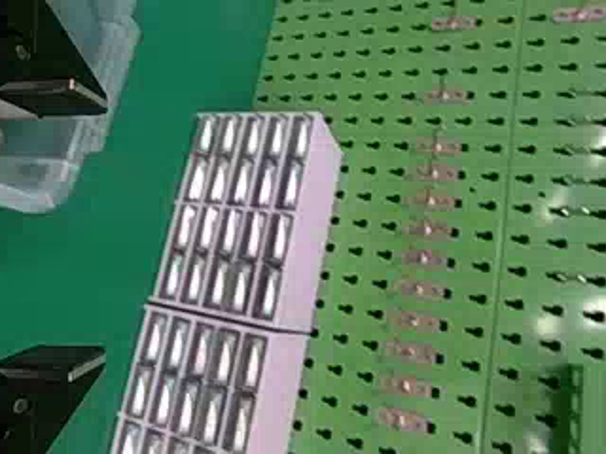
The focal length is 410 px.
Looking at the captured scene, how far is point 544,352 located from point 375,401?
252 millimetres

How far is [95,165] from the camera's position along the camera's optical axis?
0.52 m

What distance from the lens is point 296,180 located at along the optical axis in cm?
60.6

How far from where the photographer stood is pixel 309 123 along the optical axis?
0.63 metres

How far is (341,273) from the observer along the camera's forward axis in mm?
709

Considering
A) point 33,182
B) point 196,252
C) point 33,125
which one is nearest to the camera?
point 33,182

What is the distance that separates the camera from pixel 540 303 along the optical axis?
1.978 ft

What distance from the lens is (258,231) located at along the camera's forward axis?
604mm

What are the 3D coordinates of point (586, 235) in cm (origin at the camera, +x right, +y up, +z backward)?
(41.4, -1.2, -60.8)

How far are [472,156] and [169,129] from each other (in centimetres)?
50.0

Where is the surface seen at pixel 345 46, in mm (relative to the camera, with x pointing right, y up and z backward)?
(86, 368, -836)

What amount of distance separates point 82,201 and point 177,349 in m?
0.25

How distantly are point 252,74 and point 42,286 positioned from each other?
59.7 centimetres

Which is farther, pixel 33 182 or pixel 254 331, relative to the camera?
pixel 254 331

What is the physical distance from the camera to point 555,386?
576 mm

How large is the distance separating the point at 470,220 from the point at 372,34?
42.7 cm

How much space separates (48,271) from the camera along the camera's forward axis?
47.1 centimetres

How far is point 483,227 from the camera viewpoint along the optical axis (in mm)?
656

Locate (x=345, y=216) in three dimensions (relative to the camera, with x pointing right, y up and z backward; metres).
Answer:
(0.075, 0.019, -0.735)

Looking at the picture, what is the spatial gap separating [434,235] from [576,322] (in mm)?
229

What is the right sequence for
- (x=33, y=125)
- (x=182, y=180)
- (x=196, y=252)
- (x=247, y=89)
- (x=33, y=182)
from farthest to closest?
(x=247, y=89) > (x=182, y=180) > (x=196, y=252) > (x=33, y=125) > (x=33, y=182)

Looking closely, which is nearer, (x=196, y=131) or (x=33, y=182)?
(x=33, y=182)

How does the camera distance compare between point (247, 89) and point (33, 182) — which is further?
point (247, 89)
